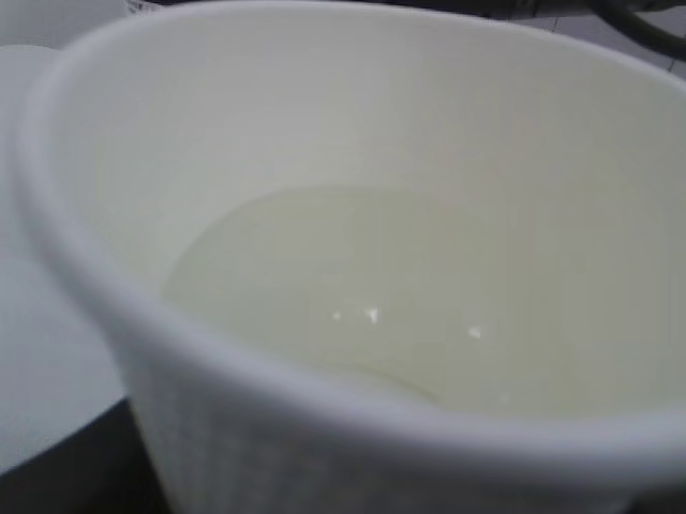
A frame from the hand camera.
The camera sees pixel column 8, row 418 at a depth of 7.9 inches.
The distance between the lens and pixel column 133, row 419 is 3.4 inches.
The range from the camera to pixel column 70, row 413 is 8.1 inches.
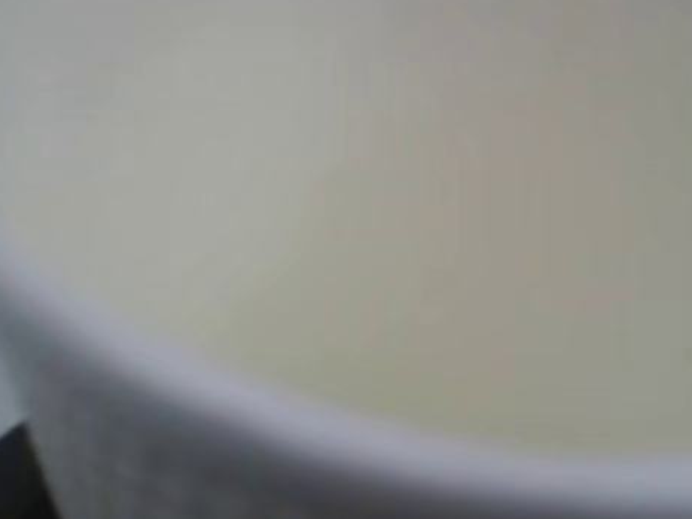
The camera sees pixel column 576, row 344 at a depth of 4.5 inches.
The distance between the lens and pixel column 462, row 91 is 4.2 inches.
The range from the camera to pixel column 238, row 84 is 3.9 inches.
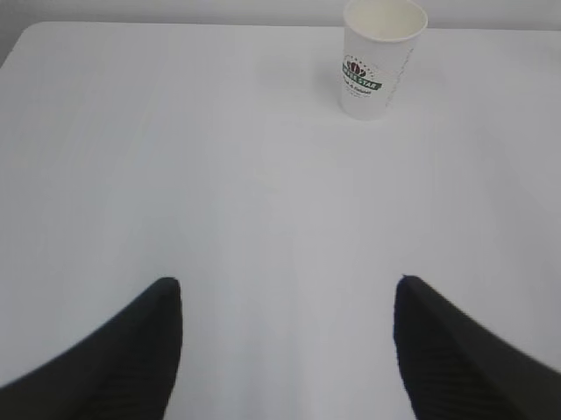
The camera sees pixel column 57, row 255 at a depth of 15.4 inches.
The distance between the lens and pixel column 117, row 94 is 20.9 inches.
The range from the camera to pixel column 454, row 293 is 14.9 inches.
